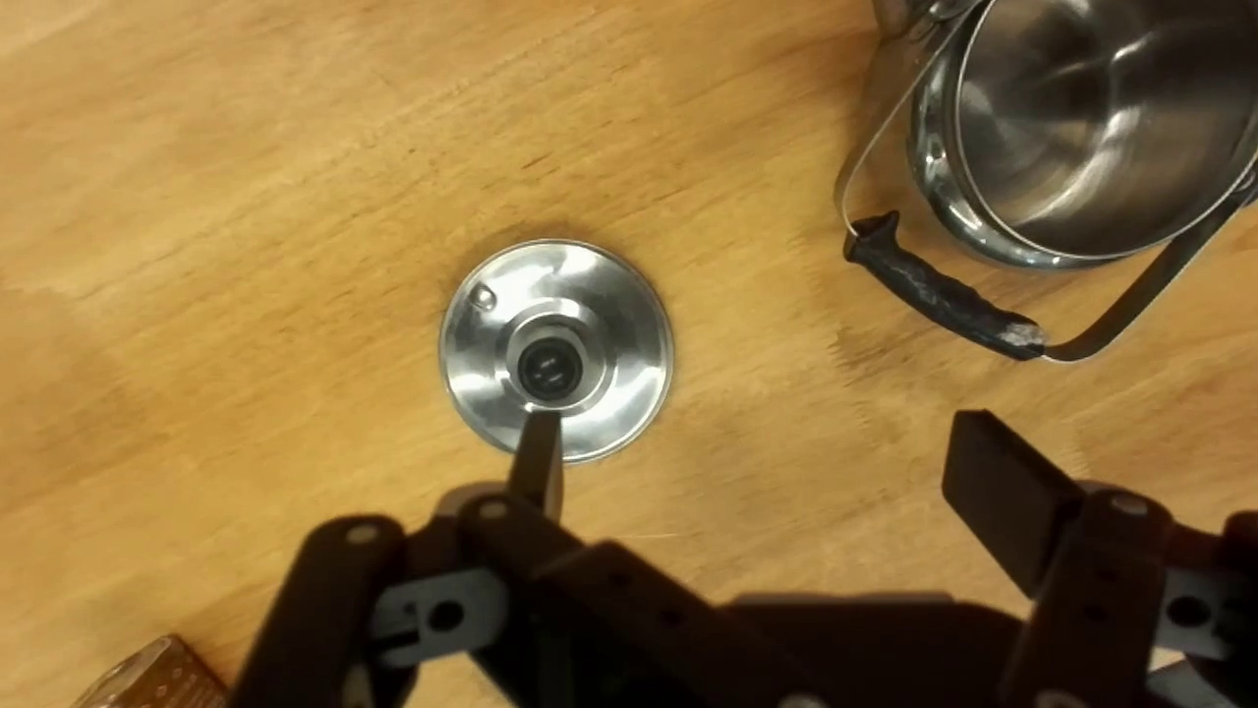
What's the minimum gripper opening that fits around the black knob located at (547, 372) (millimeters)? roughly 25 mm
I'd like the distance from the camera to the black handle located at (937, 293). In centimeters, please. roughly 23.5 cm
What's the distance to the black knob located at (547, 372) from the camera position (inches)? roughly 11.0 in
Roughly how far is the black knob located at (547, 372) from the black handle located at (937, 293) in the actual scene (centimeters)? roughly 14.1 cm
